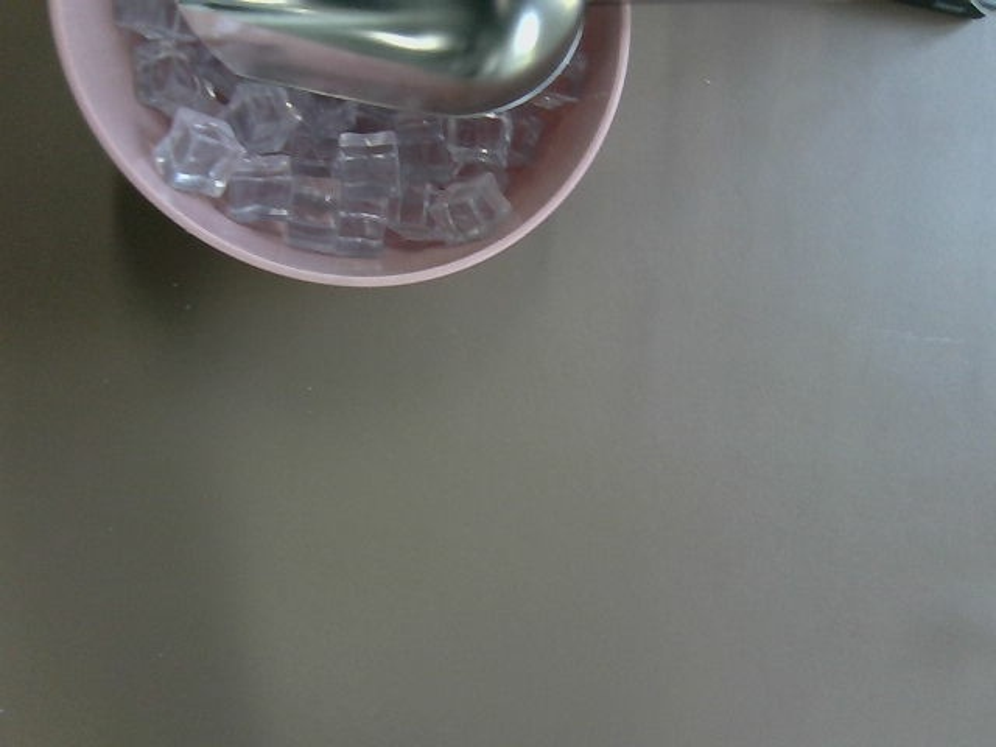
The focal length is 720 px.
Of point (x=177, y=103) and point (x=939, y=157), point (x=177, y=103) is higher.
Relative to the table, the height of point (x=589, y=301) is 0.0 cm.
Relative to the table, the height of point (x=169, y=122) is 5.8 cm.
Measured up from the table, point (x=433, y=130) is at 5.9 cm.
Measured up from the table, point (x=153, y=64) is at 5.7 cm.
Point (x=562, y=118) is 5.8 cm above the table.
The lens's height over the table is 35.5 cm.
